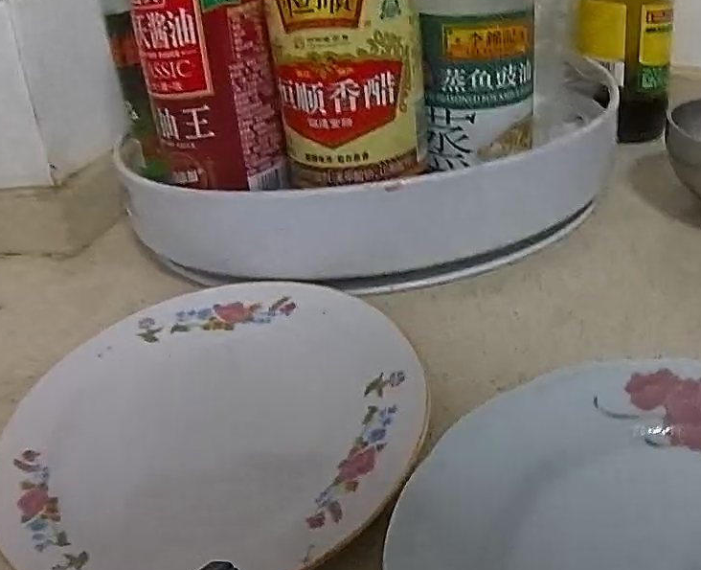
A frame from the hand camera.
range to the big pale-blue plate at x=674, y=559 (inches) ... 7.3
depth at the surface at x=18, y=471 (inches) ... 10.0
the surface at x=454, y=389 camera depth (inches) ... 10.8
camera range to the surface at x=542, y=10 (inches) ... 14.6
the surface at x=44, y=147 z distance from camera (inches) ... 16.9
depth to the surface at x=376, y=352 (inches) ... 11.0
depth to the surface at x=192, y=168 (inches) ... 13.0
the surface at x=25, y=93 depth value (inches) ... 16.1
